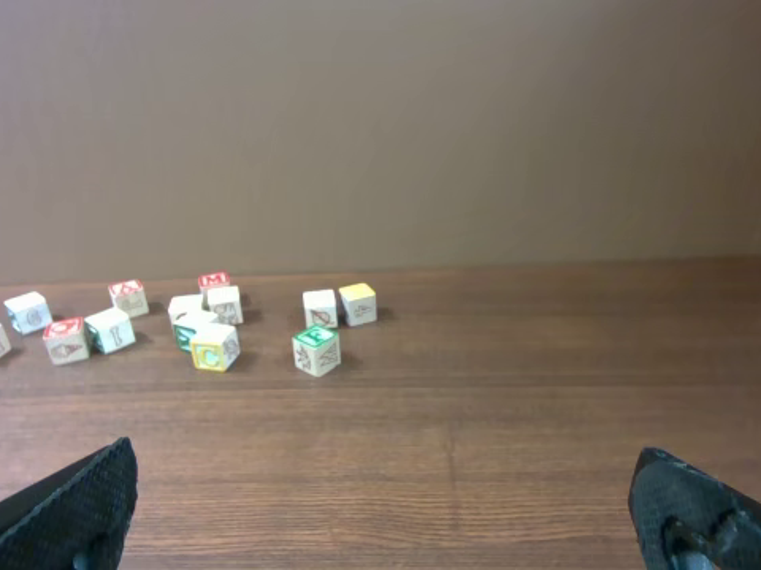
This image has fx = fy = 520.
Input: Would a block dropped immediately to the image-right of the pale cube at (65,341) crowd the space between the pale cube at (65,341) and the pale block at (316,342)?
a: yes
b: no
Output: a
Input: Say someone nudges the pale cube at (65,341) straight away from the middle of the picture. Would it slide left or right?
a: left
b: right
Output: a
